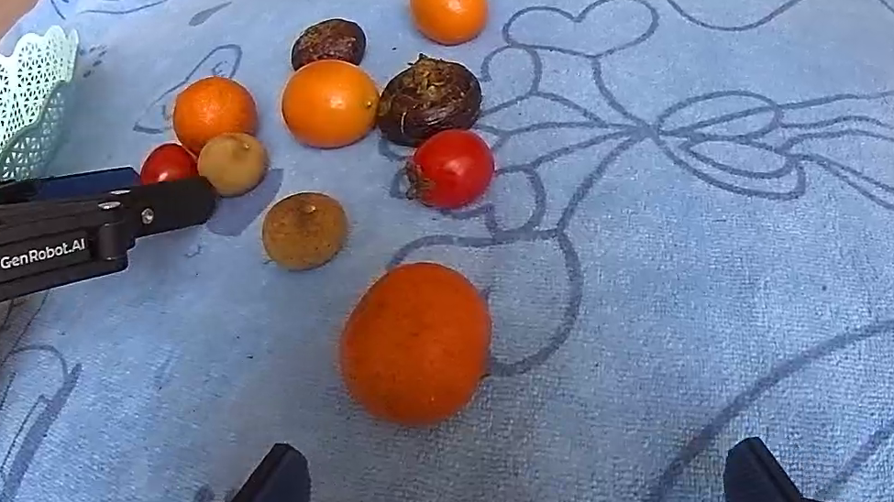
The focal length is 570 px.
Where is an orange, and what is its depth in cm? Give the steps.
Pixel: (417, 337)
Edge pixels: (380, 417), (453, 270)
Size in pixels = √((453 - 380)² + (417 - 270)²) = 164 px
Actual size ≈ 3.9 cm
Distance = focal length × actual size / size in pixels = 570 × 3.9 / 164 = 13.6 cm
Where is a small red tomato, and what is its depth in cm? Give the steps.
Pixel: (453, 164)
Edge pixels: (407, 177), (493, 161)
Size in pixels = √((493 - 407)² + (177 - 161)²) = 87 px
Actual size ≈ 2.9 cm
Distance = focal length × actual size / size in pixels = 570 × 2.9 / 87 = 19.0 cm
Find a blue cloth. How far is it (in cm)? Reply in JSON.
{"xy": [794, 197], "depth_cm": 17.8}
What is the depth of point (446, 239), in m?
0.182
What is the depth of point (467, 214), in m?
0.188
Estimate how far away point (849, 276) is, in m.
0.155
